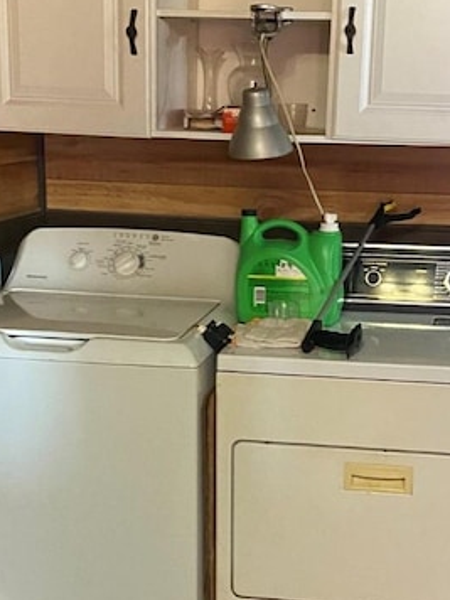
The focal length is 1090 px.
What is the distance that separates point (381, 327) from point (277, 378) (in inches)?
17.7

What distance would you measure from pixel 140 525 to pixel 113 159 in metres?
1.20

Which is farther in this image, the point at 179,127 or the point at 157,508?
the point at 179,127

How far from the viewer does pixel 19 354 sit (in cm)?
242

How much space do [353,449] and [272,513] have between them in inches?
9.3

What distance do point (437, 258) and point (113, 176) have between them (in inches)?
38.7

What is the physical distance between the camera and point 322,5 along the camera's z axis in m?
2.93

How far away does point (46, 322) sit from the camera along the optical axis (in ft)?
8.46

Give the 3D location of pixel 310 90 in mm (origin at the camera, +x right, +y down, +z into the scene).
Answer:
(235, -564, 2980)

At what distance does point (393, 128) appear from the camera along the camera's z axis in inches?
104

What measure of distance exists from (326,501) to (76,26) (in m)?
1.31

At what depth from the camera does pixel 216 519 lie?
8.02 feet

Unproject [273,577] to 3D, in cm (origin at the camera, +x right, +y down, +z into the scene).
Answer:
(11, 63, 243)

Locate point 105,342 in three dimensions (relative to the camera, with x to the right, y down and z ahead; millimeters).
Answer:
(-258, 95, 2392)

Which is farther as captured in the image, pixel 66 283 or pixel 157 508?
pixel 66 283

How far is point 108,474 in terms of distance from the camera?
2407mm

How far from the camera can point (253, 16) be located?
2.67 metres

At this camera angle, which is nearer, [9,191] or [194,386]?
[194,386]

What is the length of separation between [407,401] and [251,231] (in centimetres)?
67

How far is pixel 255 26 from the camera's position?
269 centimetres

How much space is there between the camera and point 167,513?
7.85 ft
